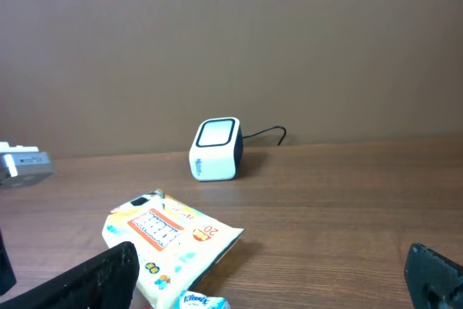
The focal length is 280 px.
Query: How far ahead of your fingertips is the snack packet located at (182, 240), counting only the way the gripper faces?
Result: 19.5 centimeters more.
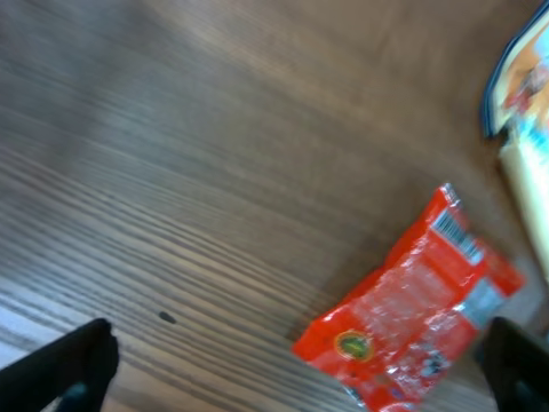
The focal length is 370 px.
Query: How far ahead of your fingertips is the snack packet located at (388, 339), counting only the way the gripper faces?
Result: 13.2 centimeters more.
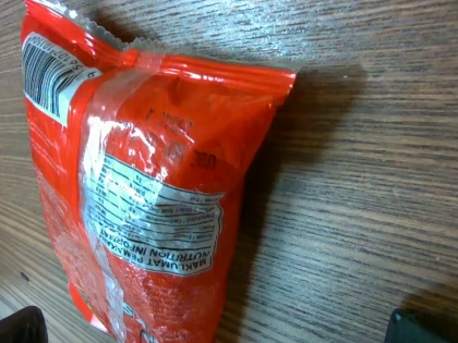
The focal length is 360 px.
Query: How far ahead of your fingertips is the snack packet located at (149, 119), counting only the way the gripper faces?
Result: 1.3 centimeters more.
